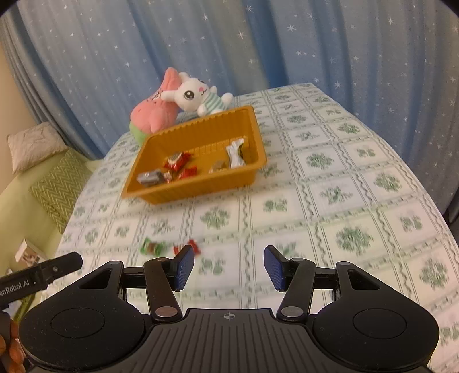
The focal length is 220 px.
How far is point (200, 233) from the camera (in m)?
0.341
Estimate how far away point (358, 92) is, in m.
0.669
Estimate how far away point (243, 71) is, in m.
0.678
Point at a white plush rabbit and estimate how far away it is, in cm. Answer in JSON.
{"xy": [193, 95], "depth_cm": 53.8}
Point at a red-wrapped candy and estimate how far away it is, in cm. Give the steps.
Location: (174, 162)
Edges: (168, 169), (185, 152)
Size in the image = sqrt((185 - 168)^2 + (169 - 152)^2) = 24 px
True size ≈ 5.3 cm
Distance from the camera = focal length * true size / size in the image = 220 * 5.3 / 24 = 48.6 cm
